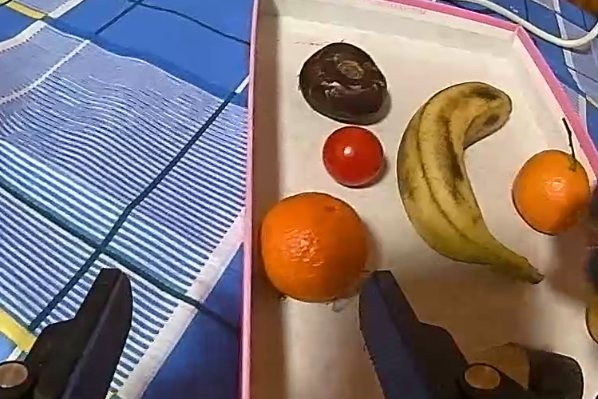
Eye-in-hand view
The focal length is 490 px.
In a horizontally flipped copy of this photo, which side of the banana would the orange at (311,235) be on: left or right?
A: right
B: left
A
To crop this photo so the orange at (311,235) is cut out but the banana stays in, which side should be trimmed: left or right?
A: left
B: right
A
